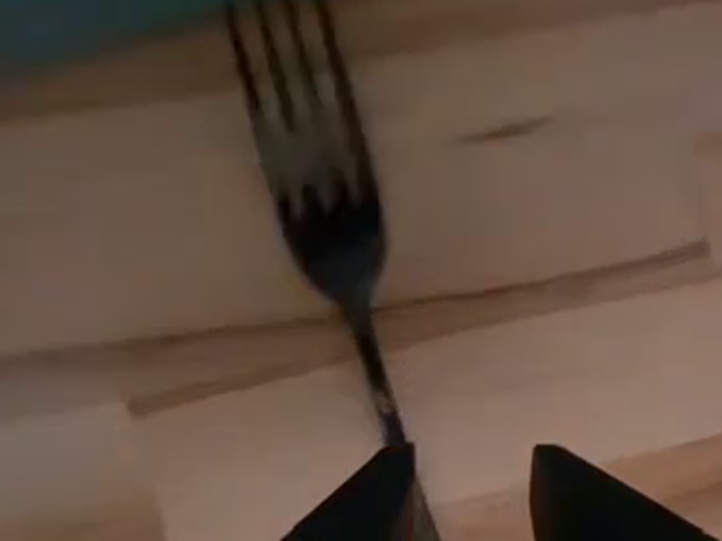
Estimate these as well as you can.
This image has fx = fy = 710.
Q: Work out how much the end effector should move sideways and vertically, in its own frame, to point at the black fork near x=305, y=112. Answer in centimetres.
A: left: 3.6 and up: 5.3
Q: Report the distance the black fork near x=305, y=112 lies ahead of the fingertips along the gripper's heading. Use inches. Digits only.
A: 3.0
